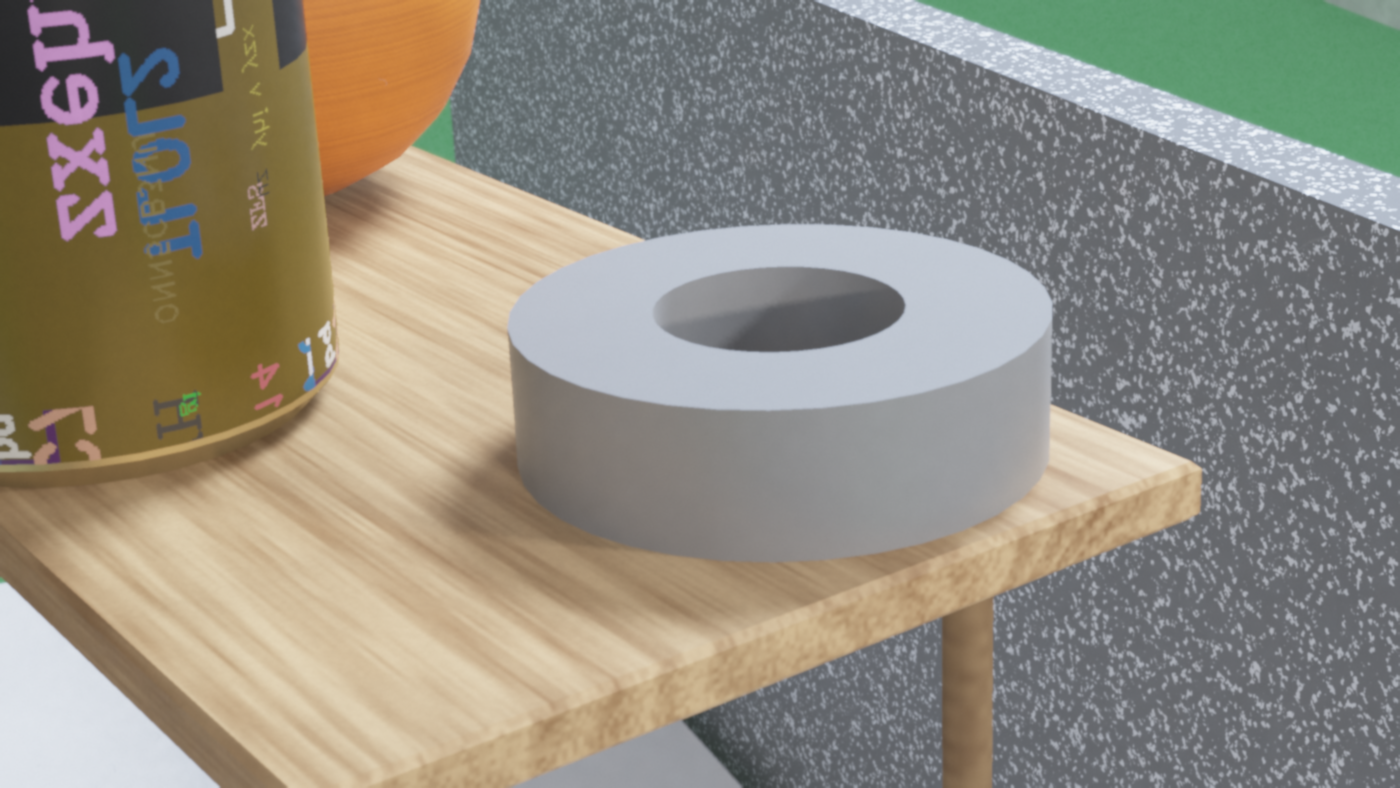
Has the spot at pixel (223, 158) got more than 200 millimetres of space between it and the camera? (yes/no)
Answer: Yes.
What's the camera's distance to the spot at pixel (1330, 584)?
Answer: Looks like 425 millimetres.
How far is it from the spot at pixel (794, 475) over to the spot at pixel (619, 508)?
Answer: Looks like 22 millimetres.
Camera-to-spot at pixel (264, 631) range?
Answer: 257 millimetres or so.
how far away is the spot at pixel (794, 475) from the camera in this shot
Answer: Approximately 263 millimetres.
